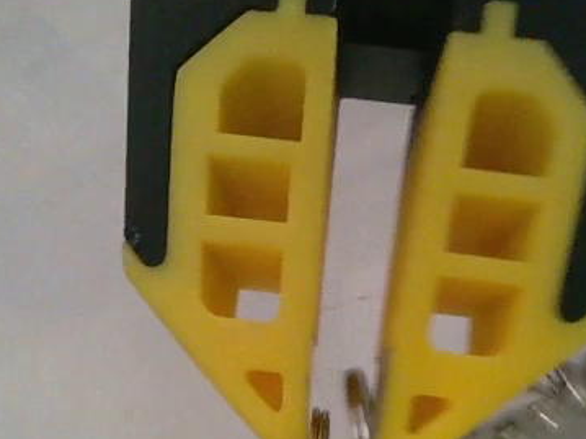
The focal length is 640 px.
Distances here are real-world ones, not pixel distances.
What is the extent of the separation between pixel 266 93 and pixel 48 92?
0.441 metres

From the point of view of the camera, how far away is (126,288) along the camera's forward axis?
35.7cm

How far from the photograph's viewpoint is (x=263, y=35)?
0.272 feet

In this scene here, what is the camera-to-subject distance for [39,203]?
42.4 cm

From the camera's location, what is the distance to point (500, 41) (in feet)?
0.261

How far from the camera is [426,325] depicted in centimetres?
8.3

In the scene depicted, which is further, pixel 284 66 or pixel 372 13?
pixel 372 13

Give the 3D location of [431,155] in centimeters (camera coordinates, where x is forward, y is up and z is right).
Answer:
(8.1, 0.8, 1.7)

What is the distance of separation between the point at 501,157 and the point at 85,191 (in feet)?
1.176

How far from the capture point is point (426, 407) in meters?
0.087

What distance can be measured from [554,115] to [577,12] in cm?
1.2

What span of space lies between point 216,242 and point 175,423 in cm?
24.1

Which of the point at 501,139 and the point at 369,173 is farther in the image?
the point at 369,173

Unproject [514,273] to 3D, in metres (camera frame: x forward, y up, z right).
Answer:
(0.081, -0.007, 0.028)

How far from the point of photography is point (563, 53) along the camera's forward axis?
7.9 centimetres

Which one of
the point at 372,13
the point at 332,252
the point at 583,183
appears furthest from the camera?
the point at 332,252

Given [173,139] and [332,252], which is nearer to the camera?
[173,139]

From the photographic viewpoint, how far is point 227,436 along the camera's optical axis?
28.8 cm

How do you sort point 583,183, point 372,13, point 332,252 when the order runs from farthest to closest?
point 332,252 → point 372,13 → point 583,183

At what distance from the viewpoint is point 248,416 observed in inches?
3.42

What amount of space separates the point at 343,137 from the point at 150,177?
27.1 centimetres

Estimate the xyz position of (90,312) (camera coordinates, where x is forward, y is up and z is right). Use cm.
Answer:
(35.9, -5.2, -11.3)
